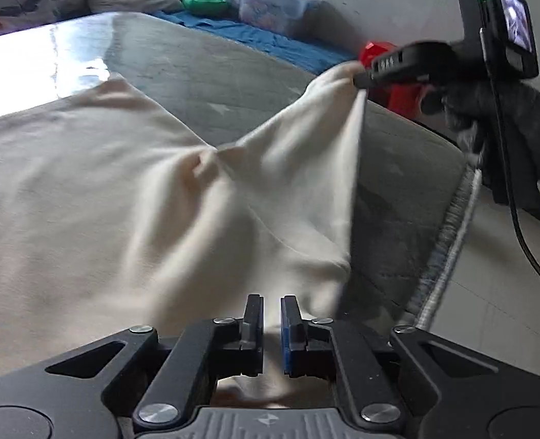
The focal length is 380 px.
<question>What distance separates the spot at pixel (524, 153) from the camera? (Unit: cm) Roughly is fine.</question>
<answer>approximately 25 cm</answer>
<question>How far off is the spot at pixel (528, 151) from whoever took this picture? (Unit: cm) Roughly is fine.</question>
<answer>approximately 24 cm</answer>
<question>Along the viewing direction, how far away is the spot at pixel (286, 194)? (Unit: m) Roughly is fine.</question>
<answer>approximately 0.26 m</answer>
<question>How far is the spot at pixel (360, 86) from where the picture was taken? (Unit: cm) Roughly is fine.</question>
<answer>approximately 30 cm</answer>
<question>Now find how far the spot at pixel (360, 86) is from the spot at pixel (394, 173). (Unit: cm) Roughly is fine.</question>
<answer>approximately 9 cm</answer>
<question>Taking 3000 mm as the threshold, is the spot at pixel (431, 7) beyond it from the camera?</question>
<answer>no</answer>
